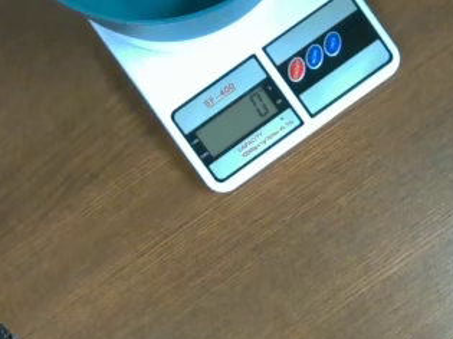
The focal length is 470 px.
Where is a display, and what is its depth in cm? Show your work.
Location: (252, 108)
Opposite edges: (205, 144), (268, 98)
Size in the image = √((268 − 205)² + (144 − 98)²) = 78 px
Real size ≈ 5.1 cm
Depth = focal length × real size / size in the image = 470 × 5.1 / 78 = 30.7 cm
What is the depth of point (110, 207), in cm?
31.7
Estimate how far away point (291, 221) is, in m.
0.312
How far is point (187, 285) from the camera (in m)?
0.310
